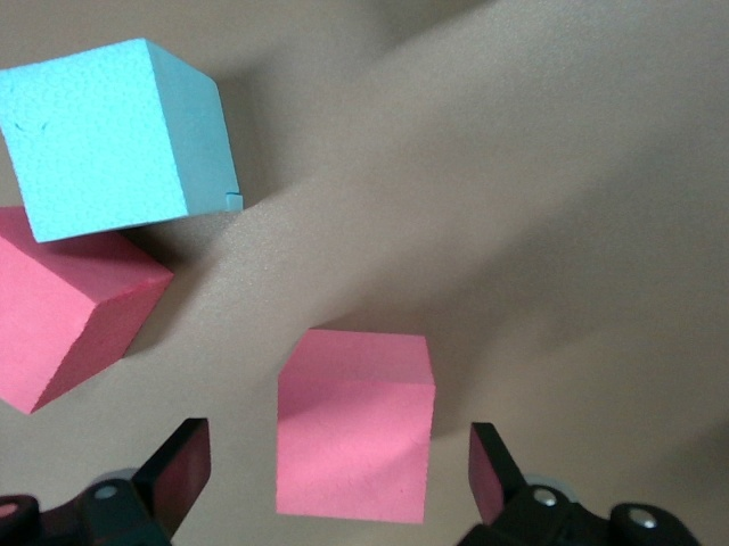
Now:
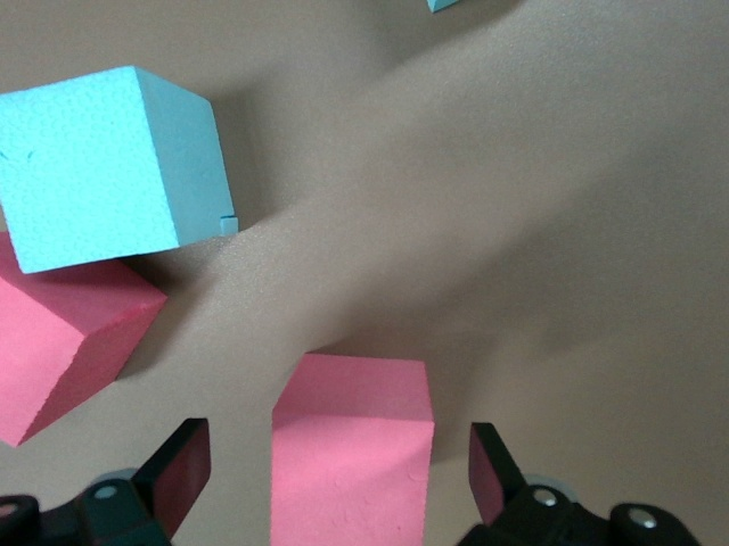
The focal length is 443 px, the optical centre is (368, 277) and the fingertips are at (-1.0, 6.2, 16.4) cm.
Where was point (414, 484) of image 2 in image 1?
[415, 446]
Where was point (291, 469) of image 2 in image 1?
[296, 433]
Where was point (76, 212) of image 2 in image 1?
[89, 181]
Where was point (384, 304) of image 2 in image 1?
[386, 279]
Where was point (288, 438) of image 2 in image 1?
[294, 404]
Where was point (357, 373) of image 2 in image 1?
[360, 346]
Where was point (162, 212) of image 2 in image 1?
[172, 180]
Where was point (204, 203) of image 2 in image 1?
[211, 176]
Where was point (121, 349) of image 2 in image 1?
[129, 324]
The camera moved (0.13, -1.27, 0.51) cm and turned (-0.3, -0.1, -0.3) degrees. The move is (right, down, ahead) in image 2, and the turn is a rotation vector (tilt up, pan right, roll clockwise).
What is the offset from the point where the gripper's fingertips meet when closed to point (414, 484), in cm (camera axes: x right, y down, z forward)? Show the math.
Same point in image 1: (415, 446)
Lens distortion: small
With the camera's turn undone = (415, 446) rotated by (0.3, 0.1, 0.3) degrees = (415, 444)
Shift in y = 444 - 484 = -40 px
Pixels from centre = 444 - 277 = 167 px
Depth = (focal length × move down - pixels from centre × move ahead) / shift = (443 × (-1.27) - 167 × 0.51) / (-40) = (-562.61 - 85.17) / (-40) = -647.78 / (-40) = 16.2 cm
Right of the camera = (x - centre x) × depth / focal length = (414 - 368) × 16.2 / 443 = 1.7 cm
Down from the camera = (y - centre y) × depth / focal length = (484 - 277) × 16.2 / 443 = 7.6 cm
From the fingertips = (right, down, depth) - fingertips = (1.7, 7.6, 16.2) - (-1.0, 6.2, 16.4) = (2.7, 1.4, -0.2) cm
Between the fingers? maybe
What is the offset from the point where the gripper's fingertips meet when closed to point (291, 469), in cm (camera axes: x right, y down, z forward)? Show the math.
Same point in image 1: (296, 433)
Lens distortion: small
With the camera's turn undone = (296, 433) rotated by (0.3, 0.1, 0.3) degrees = (296, 430)
Shift in y = 430 - 469 = -39 px
Pixels from centre = 430 - 277 = 153 px
Depth = (focal length × move down - pixels from centre × move ahead) / shift = (443 × (-1.27) - 153 × 0.51) / (-39) = (-562.61 - 78.03) / (-39) = -640.64 / (-39) = 16.4 cm
Right of the camera = (x - centre x) × depth / focal length = (291 - 368) × 16.4 / 443 = -2.9 cm
Down from the camera = (y - centre y) × depth / focal length = (469 - 277) × 16.4 / 443 = 7.1 cm
From the fingertips = (right, down, depth) - fingertips = (-2.9, 7.1, 16.4) - (-1.0, 6.2, 16.4) = (-1.9, 0.9, 0.0) cm
Between the fingers? yes
